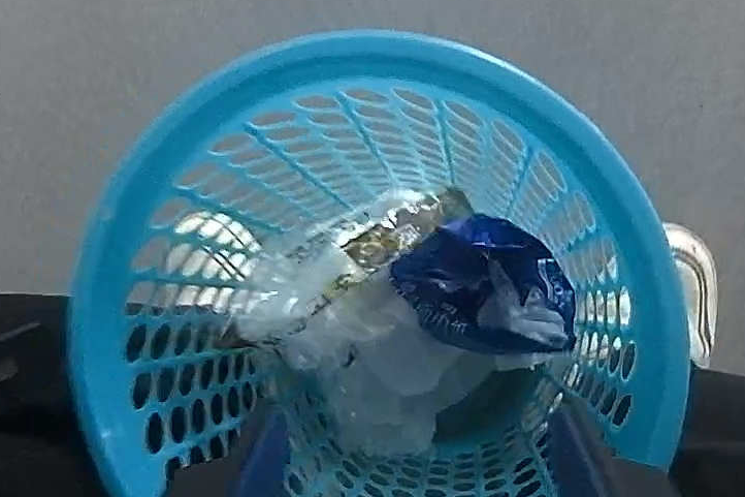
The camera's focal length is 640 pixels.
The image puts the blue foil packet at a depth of 0.361 m.
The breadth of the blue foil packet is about 0.086 m.
